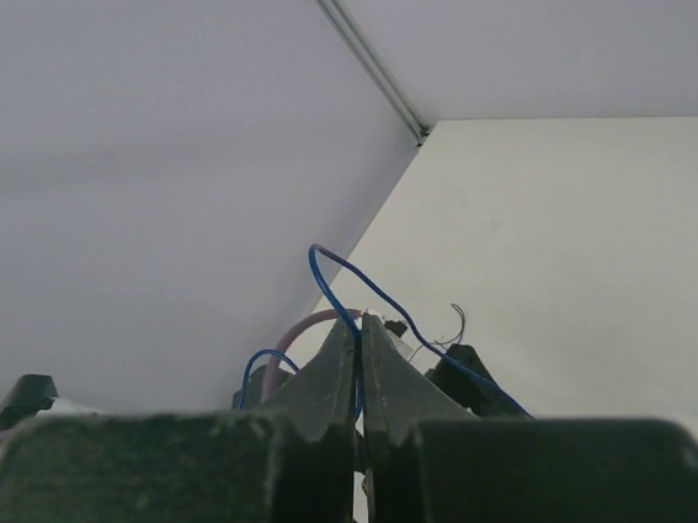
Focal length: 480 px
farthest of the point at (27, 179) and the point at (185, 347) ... The point at (185, 347)
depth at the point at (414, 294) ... 30.6 inches
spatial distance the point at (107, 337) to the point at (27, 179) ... 10.4 inches
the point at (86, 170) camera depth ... 27.7 inches
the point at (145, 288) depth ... 31.2 inches
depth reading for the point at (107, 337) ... 30.5 inches
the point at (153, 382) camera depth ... 32.9 inches
